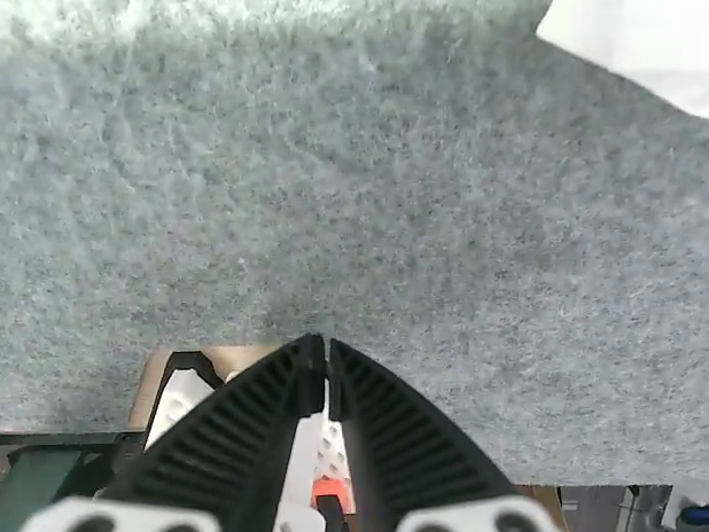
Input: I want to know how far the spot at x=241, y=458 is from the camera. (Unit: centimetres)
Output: 9.2 centimetres
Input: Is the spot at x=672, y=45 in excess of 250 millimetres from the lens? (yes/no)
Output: no
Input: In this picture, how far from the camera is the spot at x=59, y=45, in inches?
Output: 6.6 inches
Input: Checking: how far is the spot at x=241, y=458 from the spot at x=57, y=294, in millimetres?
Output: 168 millimetres
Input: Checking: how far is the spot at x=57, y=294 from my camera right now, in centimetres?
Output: 22.1 centimetres
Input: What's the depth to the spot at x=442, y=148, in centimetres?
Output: 17.3 centimetres
